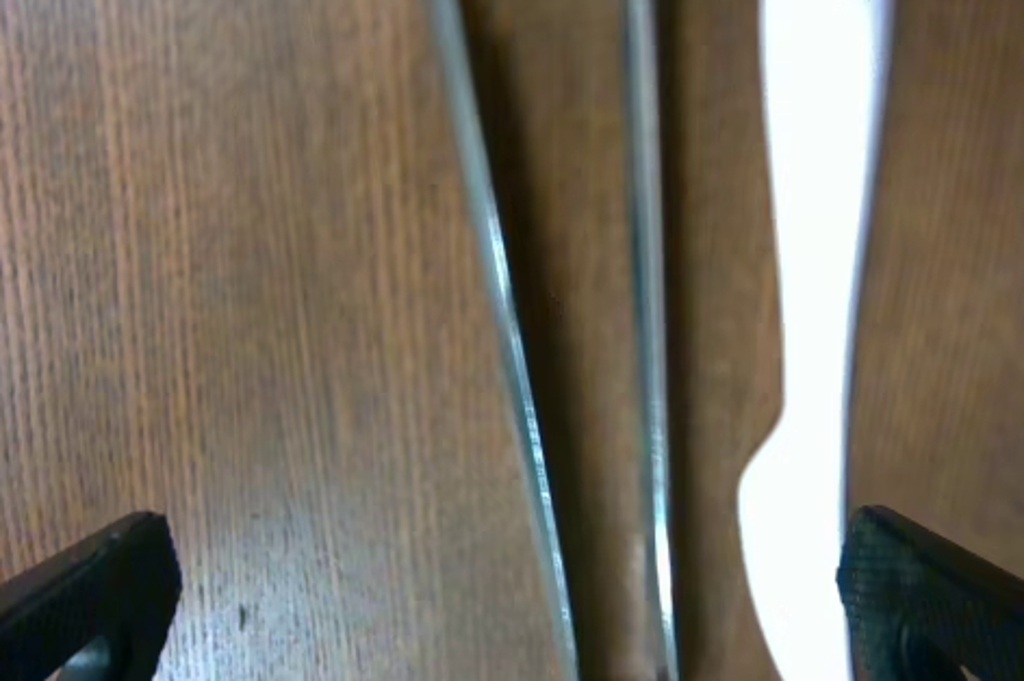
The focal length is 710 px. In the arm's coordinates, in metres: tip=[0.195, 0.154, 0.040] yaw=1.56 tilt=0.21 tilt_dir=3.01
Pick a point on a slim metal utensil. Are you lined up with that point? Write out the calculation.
Slim metal utensil: at (448, 18)
Going straight down, the gripper lands at: (502, 399)
Gap right in the picture ≈ -0.011 m
Gap up in the picture ≈ 0.074 m
Picture right, in the arm's axes = (cos(yaw), sin(yaw)) = (cos(1.56), sin(1.56)) = (0.011, 1.000)
Picture up, in the arm's axes = (-sin(yaw), cos(yaw)) = (-1.000, 0.011)
Move = gap right * picture right + gap up * picture up = -0.011 * (0.011, 1.000) + 0.074 * (-1.000, 0.011) = (-0.074, -0.010) m
Target = tip + move = (0.195, 0.154) + (-0.074, -0.010) = (0.121, 0.144) m
Length of the move = sqrt((-0.074)^2 + (-0.010)^2) = 0.075 m
Lined up (within 0.02 m)? 0.075 >= 0.02, so no
